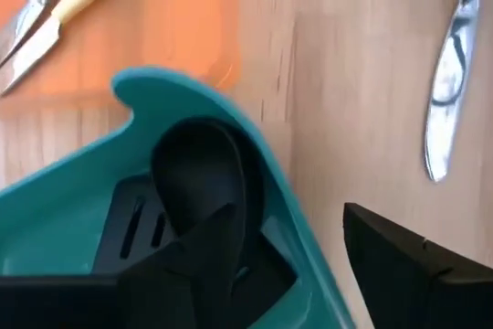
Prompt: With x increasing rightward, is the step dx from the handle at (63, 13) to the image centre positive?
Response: Yes

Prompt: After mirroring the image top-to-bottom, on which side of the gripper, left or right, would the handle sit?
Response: Left

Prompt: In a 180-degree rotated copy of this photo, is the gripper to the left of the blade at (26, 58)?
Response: Yes

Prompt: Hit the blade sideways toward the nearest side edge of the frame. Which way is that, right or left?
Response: Left

